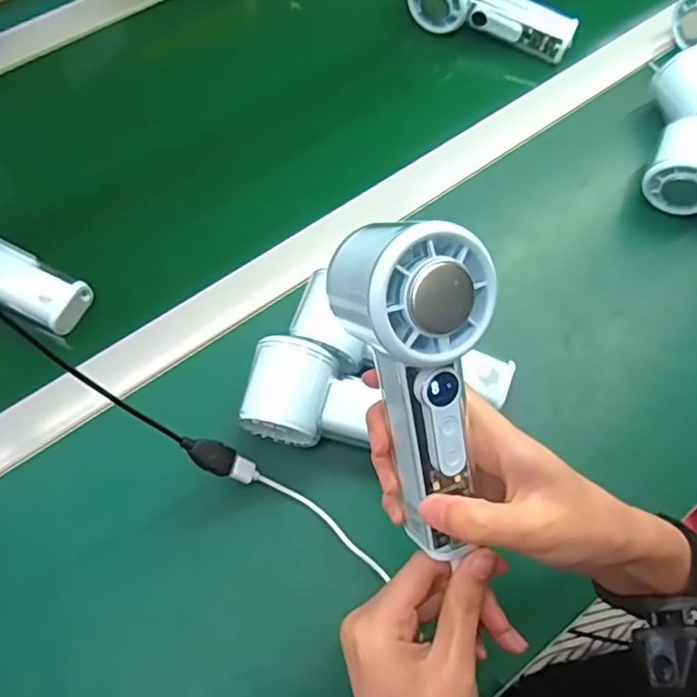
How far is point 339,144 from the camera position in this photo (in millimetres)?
648

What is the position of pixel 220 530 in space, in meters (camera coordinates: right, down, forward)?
(-0.083, 0.119, 0.402)

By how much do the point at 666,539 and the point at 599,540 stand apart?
55 millimetres

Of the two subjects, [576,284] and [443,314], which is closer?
[443,314]

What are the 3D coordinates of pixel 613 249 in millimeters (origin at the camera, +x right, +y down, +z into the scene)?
(213, -80, 481)

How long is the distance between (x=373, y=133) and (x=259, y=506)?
16.46 inches

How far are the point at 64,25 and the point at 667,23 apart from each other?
0.586 meters

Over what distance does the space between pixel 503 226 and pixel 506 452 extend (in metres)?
0.280

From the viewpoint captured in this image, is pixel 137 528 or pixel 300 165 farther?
pixel 300 165

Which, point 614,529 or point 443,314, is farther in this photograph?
point 614,529

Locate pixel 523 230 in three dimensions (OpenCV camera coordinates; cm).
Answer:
(14.5, -9.8, 49.9)

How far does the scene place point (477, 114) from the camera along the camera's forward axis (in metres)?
0.633

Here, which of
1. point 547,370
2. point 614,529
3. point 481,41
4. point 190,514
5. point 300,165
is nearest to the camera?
point 614,529

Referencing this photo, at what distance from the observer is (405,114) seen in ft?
2.081

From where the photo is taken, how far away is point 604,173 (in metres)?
0.505

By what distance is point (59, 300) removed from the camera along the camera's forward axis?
44.2 centimetres

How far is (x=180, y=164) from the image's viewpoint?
2.129 ft

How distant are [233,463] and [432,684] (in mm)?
178

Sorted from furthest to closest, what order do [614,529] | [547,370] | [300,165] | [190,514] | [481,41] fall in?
1. [300,165]
2. [481,41]
3. [547,370]
4. [190,514]
5. [614,529]

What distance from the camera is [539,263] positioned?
484mm

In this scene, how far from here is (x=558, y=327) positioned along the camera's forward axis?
1.515 feet

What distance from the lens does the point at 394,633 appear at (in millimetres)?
267

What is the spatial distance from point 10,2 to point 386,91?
384 millimetres
